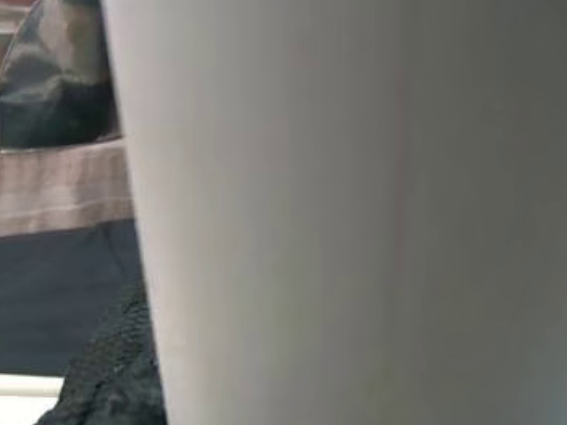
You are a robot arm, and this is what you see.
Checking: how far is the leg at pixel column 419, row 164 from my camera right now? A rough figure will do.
7 cm
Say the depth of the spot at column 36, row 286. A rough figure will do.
64 cm
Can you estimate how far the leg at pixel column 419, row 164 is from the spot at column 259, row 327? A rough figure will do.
3 cm
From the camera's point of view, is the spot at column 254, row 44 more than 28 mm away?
yep
